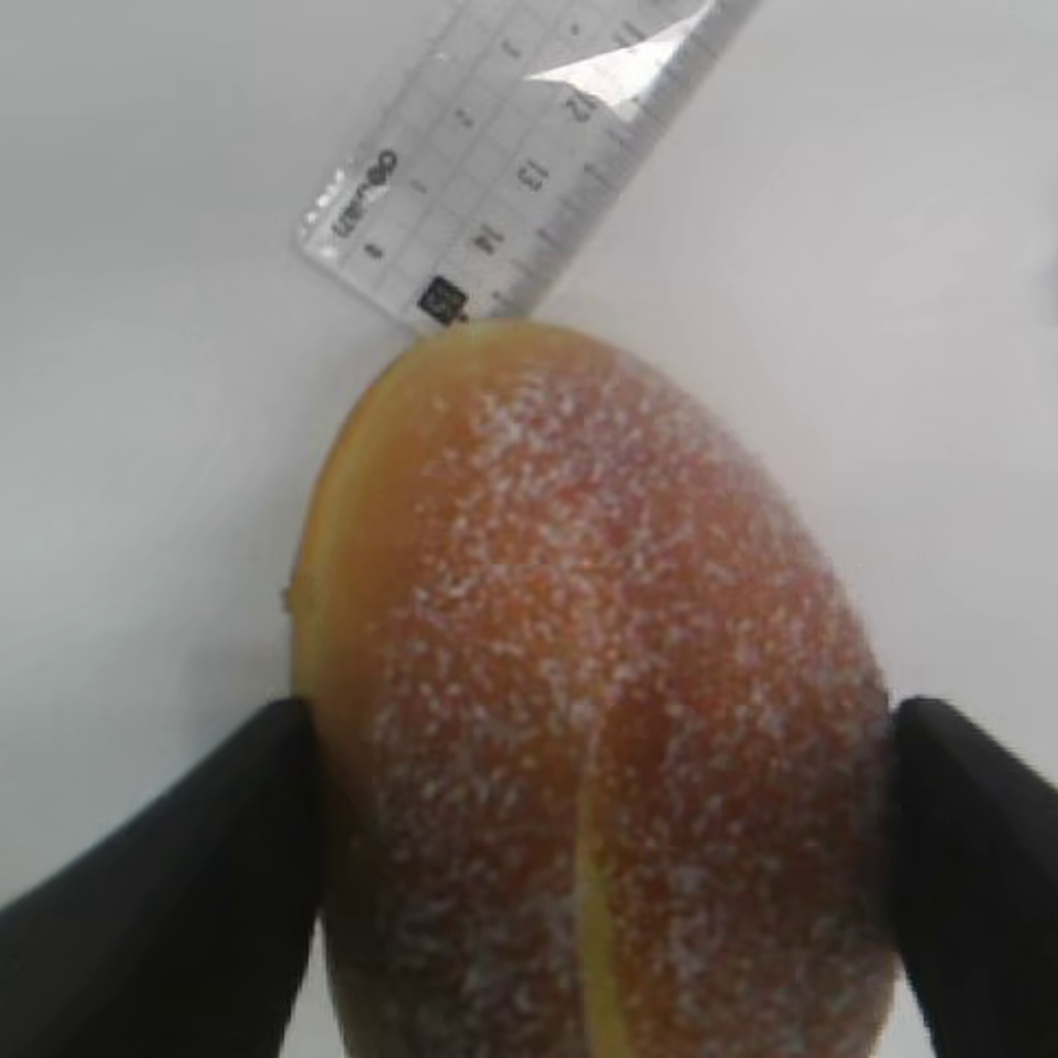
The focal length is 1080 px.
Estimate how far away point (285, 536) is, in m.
0.143
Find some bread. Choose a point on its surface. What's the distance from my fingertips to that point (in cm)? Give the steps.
Where the fingertips would meet: at (606, 778), depth ≈ 12.0 cm
Bread: at (587, 673), depth ≈ 9.6 cm
Ahead = object depth - fingertip depth = 9.6 - 12.0 = -2.4 cm
Right of the fingertips ≈ -0.2 cm
Down from the fingertips ≈ -1.6 cm
Distance = √(ahead² + right² + down²) = √((-2.4)² + (-0.2)² + (-1.6)²) = 2.9 cm
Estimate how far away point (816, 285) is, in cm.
14.4
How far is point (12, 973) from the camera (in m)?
0.070
